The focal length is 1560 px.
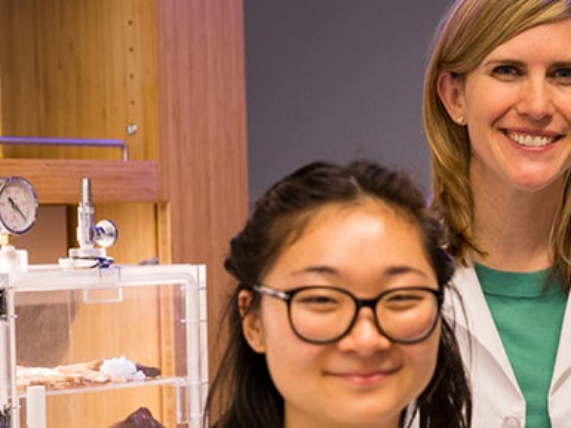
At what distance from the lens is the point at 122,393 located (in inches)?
117

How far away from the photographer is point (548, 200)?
6.77 ft

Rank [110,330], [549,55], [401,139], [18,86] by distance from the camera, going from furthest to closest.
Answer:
[401,139] → [18,86] → [110,330] → [549,55]

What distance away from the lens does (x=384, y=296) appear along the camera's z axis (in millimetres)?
1494

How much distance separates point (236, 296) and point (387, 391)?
0.73ft

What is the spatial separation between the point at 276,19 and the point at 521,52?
3.78 metres

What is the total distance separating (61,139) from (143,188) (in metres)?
0.19

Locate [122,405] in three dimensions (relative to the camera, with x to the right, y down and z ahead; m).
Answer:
(-0.31, 0.36, 2.97)

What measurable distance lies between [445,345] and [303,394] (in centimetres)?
29

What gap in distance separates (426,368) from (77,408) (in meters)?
1.42

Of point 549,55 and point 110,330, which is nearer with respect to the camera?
point 549,55

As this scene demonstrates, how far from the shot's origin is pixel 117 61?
3328mm

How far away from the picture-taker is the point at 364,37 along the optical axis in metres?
5.49

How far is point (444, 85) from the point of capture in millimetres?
2068

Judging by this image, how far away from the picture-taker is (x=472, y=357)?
2.06 metres

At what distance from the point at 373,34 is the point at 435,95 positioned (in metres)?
3.42

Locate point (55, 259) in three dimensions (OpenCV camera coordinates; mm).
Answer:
(-493, 99, 3370)

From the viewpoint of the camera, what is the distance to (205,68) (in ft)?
11.0

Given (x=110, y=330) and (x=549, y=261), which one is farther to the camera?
(x=110, y=330)

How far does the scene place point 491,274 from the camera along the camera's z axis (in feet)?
6.80

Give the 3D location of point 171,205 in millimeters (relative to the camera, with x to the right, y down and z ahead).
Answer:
(-238, -18, 3269)

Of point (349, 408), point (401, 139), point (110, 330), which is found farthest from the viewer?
point (401, 139)
